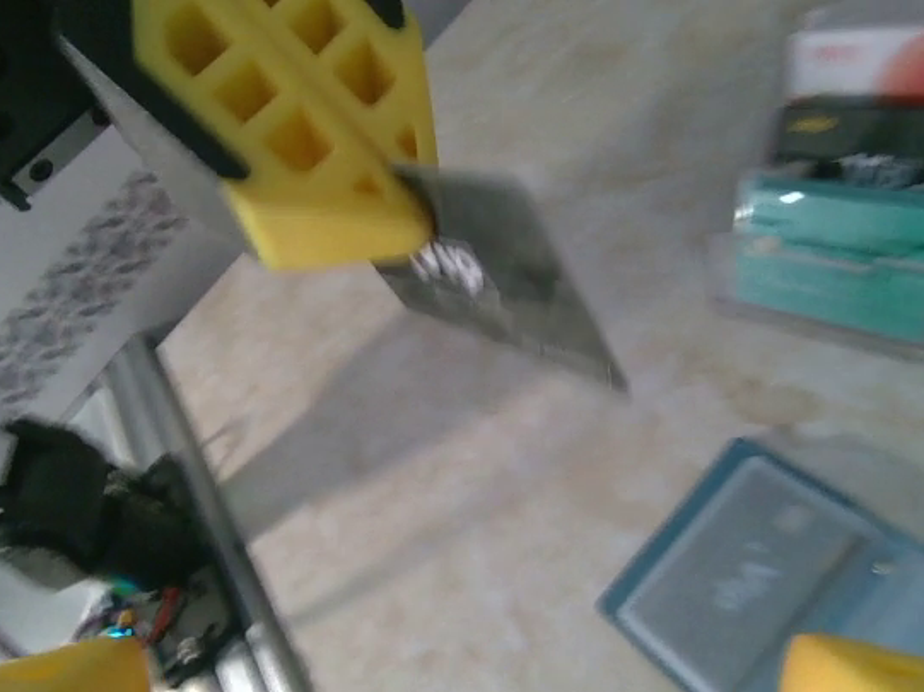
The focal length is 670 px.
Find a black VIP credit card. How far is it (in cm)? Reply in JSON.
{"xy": [863, 140], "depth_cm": 28.8}
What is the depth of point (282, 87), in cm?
12.0
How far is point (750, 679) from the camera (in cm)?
25.7
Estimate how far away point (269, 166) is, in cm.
12.0
